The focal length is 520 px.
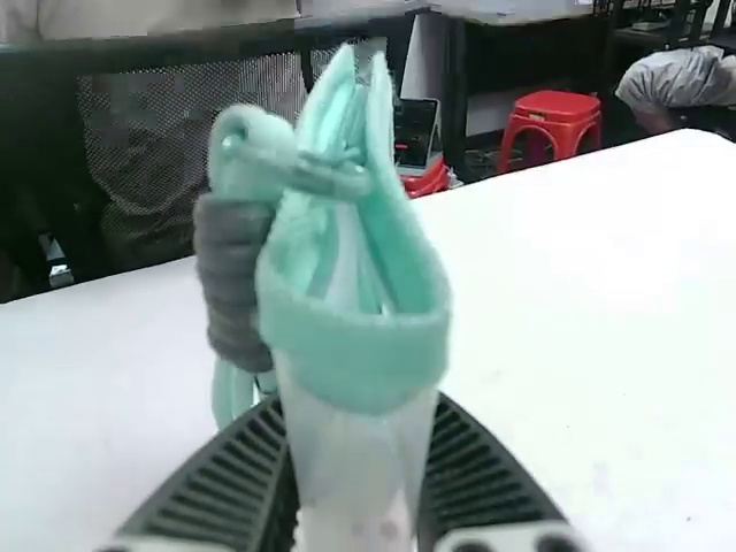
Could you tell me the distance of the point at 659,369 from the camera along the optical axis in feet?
0.948

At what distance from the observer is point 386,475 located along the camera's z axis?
0.118 m

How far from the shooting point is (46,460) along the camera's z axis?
0.257 m

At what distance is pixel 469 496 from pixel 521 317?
22.1 cm

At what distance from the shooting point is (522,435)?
260 mm

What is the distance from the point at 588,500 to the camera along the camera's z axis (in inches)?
9.25

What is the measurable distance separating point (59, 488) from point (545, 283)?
294mm

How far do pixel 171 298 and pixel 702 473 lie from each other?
0.305 m

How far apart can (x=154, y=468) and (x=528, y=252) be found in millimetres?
266

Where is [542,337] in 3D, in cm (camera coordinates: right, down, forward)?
(10.9, 4.1, 30.8)

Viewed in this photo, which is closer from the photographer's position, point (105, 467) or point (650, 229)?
point (105, 467)

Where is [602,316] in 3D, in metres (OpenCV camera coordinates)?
(0.149, 0.030, 0.319)

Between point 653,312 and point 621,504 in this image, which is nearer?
point 621,504

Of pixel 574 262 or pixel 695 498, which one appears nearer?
pixel 695 498

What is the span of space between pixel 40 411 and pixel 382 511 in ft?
0.760

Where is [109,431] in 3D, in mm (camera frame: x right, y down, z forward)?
(-126, 83, 267)

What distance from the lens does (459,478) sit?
0.118 meters

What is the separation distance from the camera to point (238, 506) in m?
0.108

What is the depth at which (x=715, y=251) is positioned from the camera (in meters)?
0.362

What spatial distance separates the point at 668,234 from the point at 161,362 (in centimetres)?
35.1

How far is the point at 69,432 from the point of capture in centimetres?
26.7
